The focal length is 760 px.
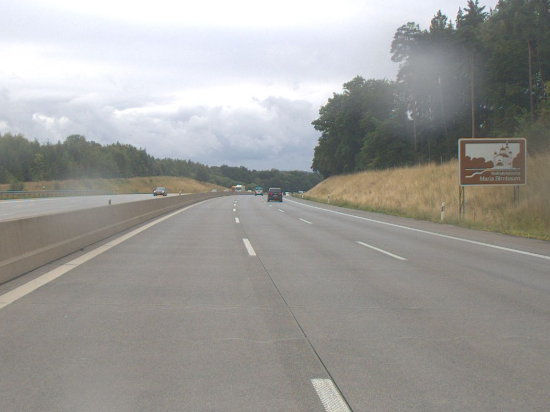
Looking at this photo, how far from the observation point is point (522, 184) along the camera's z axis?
41238 millimetres

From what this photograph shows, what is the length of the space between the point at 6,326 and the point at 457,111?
117 ft

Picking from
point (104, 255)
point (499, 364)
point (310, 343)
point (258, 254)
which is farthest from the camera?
point (258, 254)

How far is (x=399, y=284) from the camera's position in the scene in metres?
12.7

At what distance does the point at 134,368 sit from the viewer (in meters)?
6.46

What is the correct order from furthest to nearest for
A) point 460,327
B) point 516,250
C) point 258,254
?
point 516,250, point 258,254, point 460,327

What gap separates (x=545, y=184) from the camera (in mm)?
39979

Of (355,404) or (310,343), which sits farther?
(310,343)

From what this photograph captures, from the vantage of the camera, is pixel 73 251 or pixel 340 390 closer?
pixel 340 390

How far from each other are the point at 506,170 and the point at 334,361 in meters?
36.3

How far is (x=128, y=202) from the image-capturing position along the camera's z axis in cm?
2923

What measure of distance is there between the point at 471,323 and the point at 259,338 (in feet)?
8.94

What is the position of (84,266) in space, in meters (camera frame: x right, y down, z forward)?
(-3.61, 1.10, 14.43)

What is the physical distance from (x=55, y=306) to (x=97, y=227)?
11.7 meters

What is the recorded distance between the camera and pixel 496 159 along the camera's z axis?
135ft

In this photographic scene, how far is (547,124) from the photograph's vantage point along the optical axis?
7267 centimetres

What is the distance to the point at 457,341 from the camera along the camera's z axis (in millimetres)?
8018

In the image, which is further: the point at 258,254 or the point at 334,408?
the point at 258,254

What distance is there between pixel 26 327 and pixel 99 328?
2.67 feet

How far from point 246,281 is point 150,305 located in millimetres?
3091

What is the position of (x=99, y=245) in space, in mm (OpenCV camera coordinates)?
(-4484, 975, 19401)

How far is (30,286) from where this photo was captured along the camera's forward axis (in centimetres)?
1153

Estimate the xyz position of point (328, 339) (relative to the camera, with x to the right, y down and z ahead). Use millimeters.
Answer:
(557, 1318, 7996)
